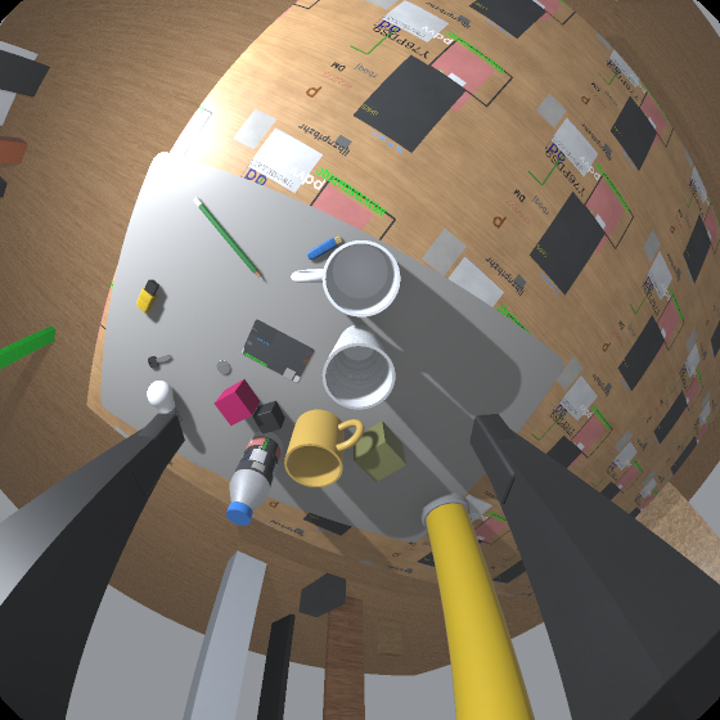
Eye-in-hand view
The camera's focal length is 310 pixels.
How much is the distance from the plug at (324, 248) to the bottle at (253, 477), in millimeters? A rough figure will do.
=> 287
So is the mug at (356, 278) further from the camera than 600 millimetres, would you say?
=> Nope
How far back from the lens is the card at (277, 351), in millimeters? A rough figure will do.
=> 389
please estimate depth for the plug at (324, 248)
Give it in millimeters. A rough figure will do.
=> 339
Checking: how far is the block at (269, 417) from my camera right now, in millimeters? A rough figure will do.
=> 392
